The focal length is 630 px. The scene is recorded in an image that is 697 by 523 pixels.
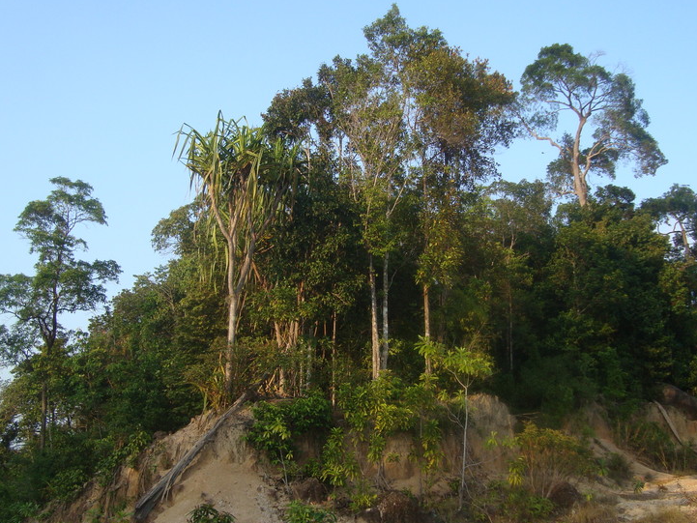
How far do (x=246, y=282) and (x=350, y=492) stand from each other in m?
5.74

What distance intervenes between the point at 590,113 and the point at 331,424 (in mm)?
27304

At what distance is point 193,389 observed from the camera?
1450cm

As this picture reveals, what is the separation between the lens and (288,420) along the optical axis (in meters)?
13.5

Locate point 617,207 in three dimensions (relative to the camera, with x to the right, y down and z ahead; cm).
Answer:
(1246, -251, 2894)

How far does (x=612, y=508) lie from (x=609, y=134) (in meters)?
25.3

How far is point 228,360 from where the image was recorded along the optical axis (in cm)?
1395

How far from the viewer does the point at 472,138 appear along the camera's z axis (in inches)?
716

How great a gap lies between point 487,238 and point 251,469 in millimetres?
11388

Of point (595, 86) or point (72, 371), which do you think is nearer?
point (72, 371)

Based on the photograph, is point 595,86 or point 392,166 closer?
point 392,166

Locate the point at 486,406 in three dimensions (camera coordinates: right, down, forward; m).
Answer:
(3.65, 3.83, 16.52)

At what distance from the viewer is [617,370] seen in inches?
796

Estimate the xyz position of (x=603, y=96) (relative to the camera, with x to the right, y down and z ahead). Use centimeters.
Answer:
(1396, -904, 3428)

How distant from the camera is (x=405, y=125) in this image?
17.3m

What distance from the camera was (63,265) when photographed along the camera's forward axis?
19.2 m

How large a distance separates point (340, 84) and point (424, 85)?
2.44m

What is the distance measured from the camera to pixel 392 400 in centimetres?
1355

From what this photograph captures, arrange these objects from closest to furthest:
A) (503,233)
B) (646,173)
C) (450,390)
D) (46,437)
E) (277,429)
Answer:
(277,429) → (450,390) → (46,437) → (503,233) → (646,173)

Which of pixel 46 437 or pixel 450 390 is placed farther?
pixel 46 437

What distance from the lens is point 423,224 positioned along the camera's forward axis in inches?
654

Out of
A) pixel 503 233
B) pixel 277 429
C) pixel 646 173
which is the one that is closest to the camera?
pixel 277 429

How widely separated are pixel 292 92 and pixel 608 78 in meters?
21.7
